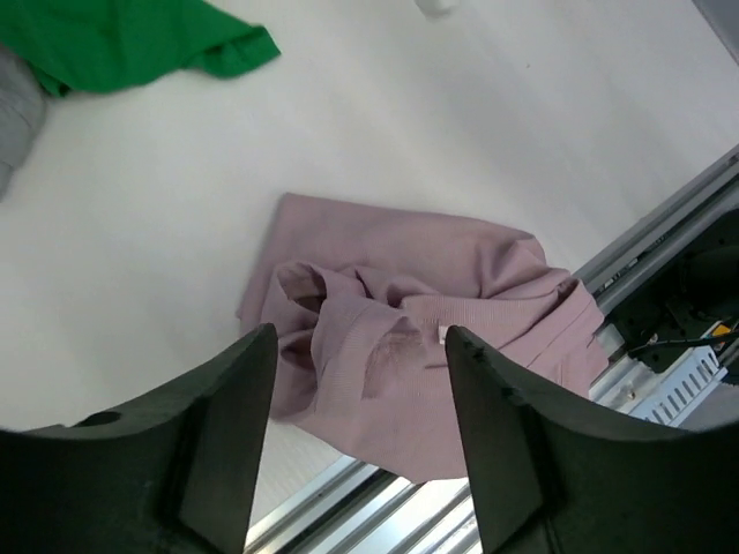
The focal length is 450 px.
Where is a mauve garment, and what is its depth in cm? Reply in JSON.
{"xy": [360, 285], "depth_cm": 32.7}
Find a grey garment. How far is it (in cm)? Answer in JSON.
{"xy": [21, 97], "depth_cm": 31.0}
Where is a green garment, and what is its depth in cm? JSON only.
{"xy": [81, 45], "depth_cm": 33.0}
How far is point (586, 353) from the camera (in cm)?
38.0
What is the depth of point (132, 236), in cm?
33.5
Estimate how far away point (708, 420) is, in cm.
42.0
